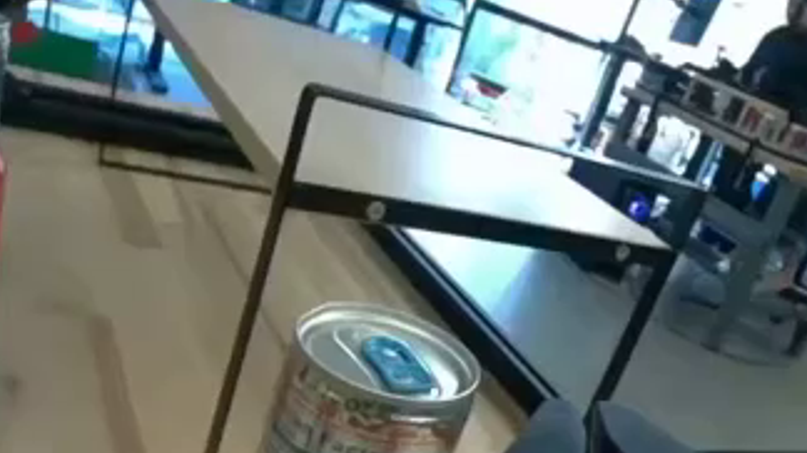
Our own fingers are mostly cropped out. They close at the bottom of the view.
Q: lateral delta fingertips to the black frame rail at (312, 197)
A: 9 cm to the left, approximately.
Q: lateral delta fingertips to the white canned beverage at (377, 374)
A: 5 cm to the left, approximately.
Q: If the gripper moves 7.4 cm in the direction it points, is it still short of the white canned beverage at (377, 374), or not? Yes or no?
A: yes
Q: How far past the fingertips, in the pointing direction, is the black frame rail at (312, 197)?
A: 19 cm ahead.
